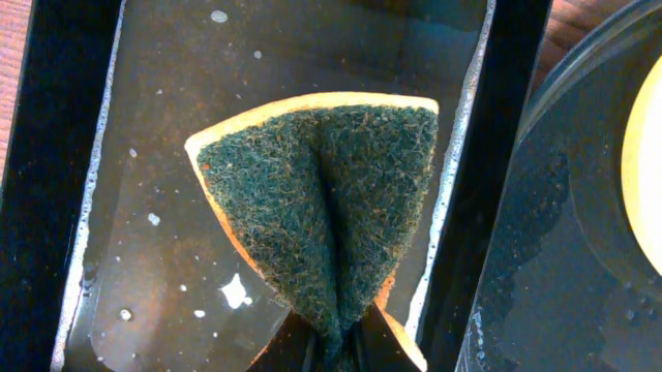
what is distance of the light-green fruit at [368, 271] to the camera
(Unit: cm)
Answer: Not in frame.
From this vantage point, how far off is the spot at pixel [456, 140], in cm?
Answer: Approx. 16.7 cm.
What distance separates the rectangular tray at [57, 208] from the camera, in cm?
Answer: Approx. 14.3 cm.
